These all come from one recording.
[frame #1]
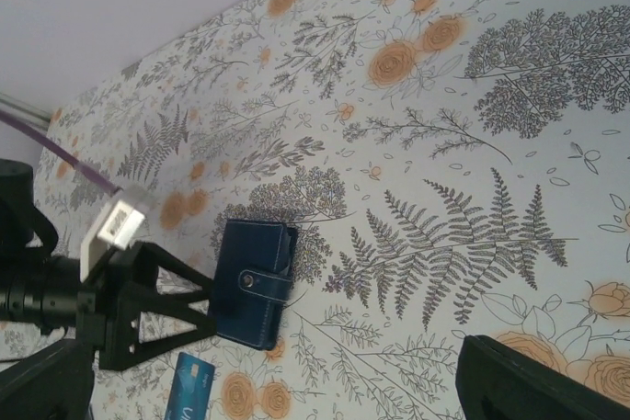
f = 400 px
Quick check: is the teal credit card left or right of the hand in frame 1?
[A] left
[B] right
A
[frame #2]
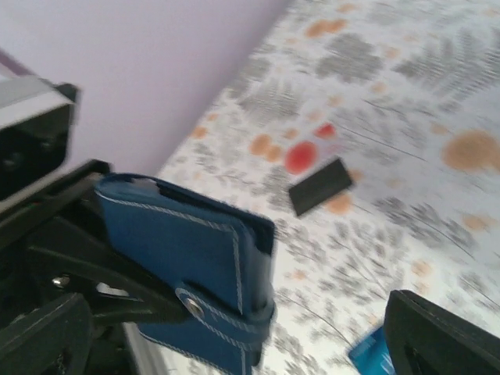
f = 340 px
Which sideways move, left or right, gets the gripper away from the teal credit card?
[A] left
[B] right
A
